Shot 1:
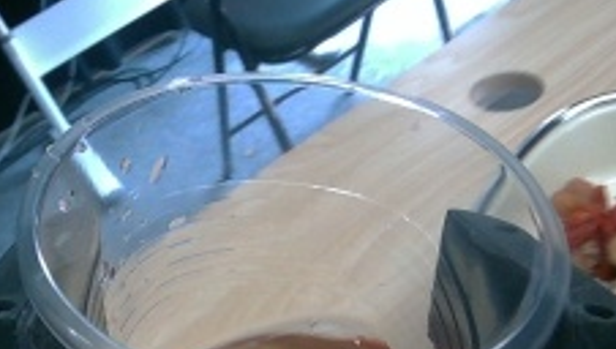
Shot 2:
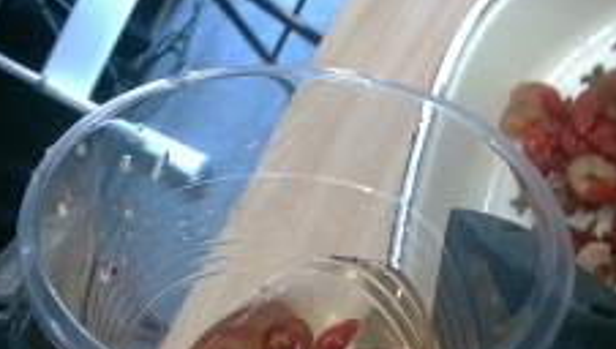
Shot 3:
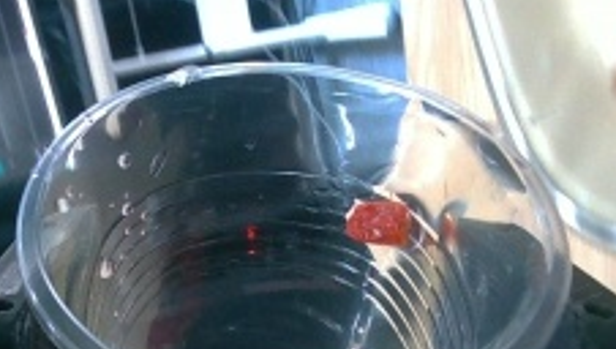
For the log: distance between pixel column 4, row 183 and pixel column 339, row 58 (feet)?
3.6

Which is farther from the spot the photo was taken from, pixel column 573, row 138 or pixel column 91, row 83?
pixel column 91, row 83

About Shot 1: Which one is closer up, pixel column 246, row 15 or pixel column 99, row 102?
pixel column 246, row 15

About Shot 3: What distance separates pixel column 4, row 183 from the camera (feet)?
5.3

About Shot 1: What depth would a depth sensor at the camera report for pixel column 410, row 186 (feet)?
0.4

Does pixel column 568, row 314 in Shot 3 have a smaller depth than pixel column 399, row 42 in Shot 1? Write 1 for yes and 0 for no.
1

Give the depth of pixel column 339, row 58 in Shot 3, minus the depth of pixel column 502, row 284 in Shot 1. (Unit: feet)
6.1

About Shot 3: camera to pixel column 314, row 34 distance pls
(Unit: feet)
6.1

